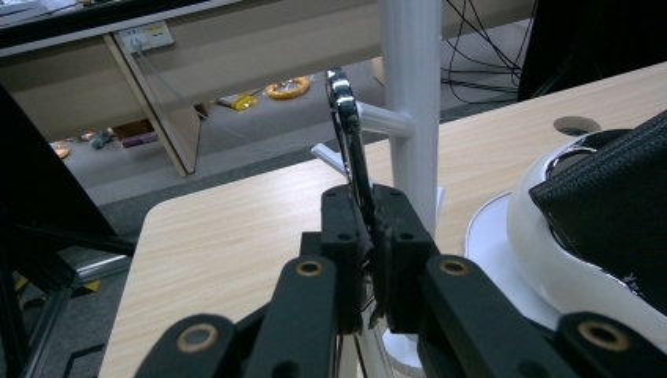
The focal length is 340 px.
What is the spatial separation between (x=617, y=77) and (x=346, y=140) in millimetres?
619

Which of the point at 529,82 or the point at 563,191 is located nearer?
the point at 563,191

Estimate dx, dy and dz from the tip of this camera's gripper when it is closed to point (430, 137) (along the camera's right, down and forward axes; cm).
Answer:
(2.8, -2.7, 1.9)

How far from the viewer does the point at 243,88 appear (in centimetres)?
153.4

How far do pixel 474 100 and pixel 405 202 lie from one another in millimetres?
1874

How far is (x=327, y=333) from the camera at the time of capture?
0.176 ft

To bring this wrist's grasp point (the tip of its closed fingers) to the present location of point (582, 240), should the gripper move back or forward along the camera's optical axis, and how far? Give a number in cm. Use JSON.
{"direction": "forward", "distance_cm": 7.2}

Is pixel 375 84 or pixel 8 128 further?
pixel 375 84

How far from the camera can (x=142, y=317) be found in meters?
0.317

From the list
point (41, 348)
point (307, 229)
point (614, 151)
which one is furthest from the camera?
point (41, 348)

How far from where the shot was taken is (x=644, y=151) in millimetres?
165

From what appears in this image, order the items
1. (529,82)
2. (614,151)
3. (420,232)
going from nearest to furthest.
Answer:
(420,232), (614,151), (529,82)

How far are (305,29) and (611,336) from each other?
157.1 centimetres

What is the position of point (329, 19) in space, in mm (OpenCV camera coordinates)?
(-17, -724, 1453)

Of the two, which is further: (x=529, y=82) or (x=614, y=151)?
(x=529, y=82)

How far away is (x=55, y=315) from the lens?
1.107m

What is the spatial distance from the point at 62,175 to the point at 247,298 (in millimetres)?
1021

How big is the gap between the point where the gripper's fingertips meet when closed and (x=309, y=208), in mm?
283

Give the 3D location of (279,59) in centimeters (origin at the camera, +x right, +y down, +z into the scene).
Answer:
(-23.9, -57.2, 149.8)

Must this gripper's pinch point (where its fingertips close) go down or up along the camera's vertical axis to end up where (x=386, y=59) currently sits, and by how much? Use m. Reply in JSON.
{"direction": "up", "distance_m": 0.052}

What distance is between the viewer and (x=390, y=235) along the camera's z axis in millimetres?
80

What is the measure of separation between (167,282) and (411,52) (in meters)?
0.332

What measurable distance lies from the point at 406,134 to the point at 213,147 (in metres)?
1.888

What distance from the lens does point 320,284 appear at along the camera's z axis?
6.5 cm

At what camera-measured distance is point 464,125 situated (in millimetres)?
475

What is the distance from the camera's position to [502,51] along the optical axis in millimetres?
1910

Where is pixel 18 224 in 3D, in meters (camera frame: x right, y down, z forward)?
(-0.948, 0.105, 1.019)
